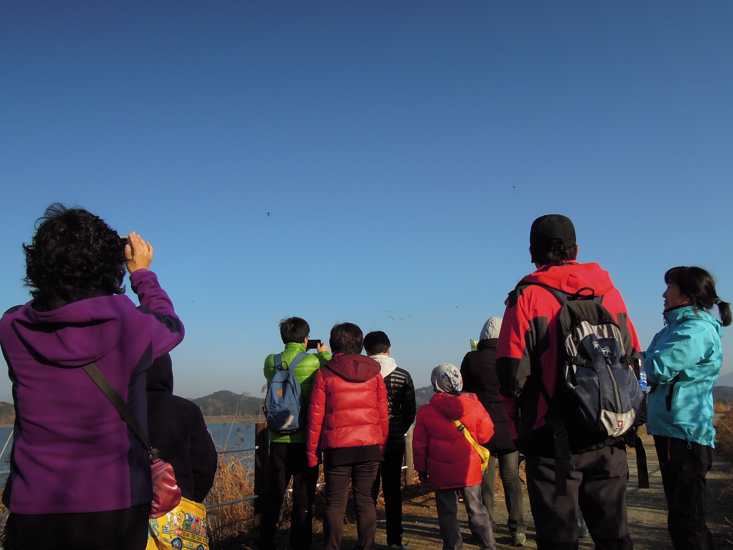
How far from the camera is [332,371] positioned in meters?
4.08

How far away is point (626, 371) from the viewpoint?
229cm

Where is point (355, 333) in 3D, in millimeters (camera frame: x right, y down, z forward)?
(-88, 476, 4360)

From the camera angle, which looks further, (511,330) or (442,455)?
(442,455)

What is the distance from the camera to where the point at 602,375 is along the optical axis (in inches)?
86.9

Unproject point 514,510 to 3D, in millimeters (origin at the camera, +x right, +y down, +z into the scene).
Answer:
(1279, 2043, 4573)

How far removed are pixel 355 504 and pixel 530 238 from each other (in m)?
2.54

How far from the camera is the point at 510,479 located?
4.63 m

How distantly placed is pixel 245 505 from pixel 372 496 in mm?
2201

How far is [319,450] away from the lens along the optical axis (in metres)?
4.08

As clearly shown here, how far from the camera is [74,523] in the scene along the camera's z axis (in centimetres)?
170

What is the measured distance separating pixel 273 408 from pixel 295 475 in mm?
548

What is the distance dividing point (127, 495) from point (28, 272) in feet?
2.72

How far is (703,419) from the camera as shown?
9.60ft

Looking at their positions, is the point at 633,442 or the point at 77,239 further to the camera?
the point at 633,442

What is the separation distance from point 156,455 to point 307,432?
215 cm

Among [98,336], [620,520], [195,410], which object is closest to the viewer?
[98,336]

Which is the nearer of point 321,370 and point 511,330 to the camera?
point 511,330

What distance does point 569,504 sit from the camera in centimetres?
219

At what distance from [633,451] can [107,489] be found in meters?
13.0

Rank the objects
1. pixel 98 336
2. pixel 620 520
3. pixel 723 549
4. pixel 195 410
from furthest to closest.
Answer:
pixel 723 549 > pixel 195 410 > pixel 620 520 > pixel 98 336

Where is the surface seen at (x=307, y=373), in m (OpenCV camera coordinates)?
(-0.47, 0.80, 4.36)

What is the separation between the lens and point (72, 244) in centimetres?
191
